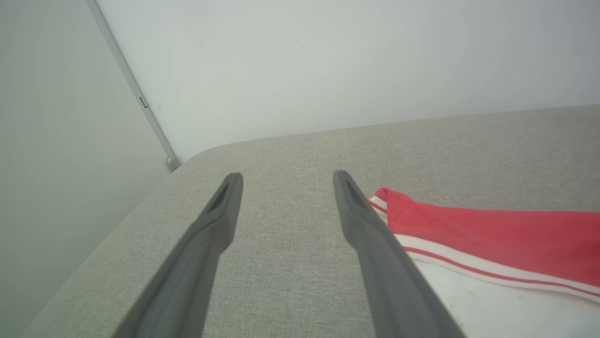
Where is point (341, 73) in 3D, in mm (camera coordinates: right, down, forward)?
(115, -241, 620)

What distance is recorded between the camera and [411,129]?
426 millimetres

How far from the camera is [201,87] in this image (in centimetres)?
71.6

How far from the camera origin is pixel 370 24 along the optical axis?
0.548 m

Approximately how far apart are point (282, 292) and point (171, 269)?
0.175m

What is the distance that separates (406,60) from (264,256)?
0.576m

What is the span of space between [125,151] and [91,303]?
58.0cm

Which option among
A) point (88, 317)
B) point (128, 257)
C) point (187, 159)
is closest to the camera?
point (88, 317)

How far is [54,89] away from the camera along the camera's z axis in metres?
0.520

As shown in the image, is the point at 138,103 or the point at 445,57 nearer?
the point at 445,57

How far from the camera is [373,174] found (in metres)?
0.320

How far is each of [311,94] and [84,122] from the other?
2.036 feet

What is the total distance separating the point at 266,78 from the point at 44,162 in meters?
0.573

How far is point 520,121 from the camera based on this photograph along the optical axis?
37.2cm

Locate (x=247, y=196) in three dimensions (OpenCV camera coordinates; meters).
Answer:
(-0.076, 0.051, 0.337)

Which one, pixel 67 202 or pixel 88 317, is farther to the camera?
pixel 67 202

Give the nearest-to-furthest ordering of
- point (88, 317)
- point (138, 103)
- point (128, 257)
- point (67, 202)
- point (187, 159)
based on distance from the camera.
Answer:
1. point (88, 317)
2. point (128, 257)
3. point (67, 202)
4. point (138, 103)
5. point (187, 159)

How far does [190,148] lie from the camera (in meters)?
0.864

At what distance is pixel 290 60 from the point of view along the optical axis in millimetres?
626

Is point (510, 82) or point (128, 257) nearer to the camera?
point (128, 257)

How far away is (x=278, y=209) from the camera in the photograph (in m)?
0.300

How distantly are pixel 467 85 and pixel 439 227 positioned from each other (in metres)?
0.535

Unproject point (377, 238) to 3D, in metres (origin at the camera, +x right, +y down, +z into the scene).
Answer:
(0.024, 0.023, 0.070)
